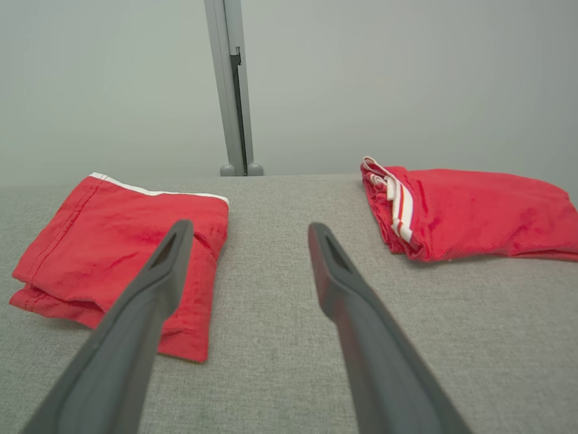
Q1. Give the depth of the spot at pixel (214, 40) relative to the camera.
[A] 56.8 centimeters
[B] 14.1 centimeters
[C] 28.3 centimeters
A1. [A] 56.8 centimeters

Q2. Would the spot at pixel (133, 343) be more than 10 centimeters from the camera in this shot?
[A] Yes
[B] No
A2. [B] No

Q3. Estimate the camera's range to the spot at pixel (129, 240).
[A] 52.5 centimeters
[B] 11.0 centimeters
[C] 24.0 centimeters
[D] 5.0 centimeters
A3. [C] 24.0 centimeters

